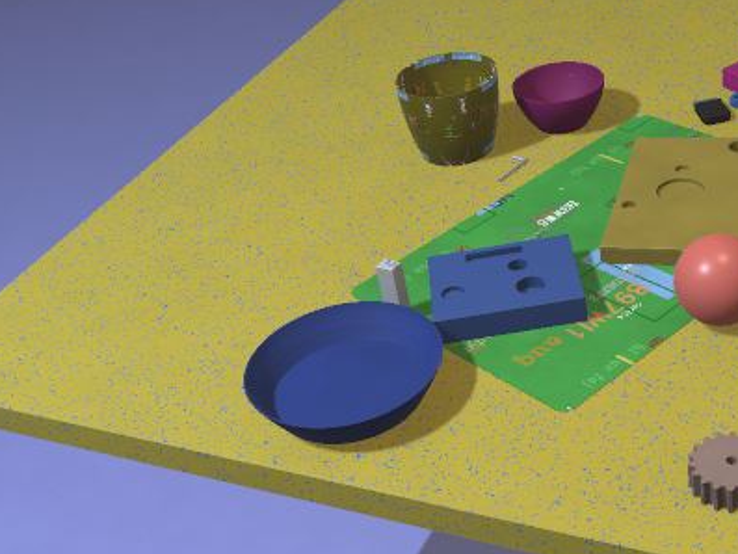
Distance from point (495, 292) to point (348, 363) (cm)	12.3
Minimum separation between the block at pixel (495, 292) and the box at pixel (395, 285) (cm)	1.8
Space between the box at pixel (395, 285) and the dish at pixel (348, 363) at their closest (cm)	1.2
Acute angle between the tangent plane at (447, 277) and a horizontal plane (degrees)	1
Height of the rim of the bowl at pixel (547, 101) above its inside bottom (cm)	3.9
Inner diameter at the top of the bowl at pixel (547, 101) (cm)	8.2
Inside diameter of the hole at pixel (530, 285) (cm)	2.3
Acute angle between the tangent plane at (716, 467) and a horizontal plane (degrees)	1
